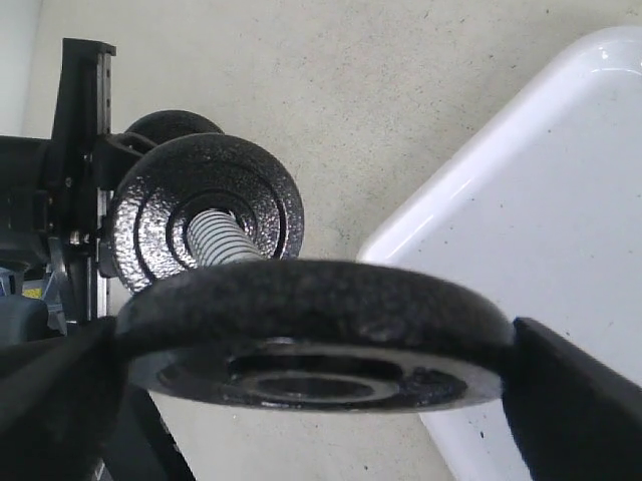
Question: So how far away from us is the tray at (547, 200) in this picture?
Answer: The tray at (547, 200) is at a depth of 22.5 centimeters.

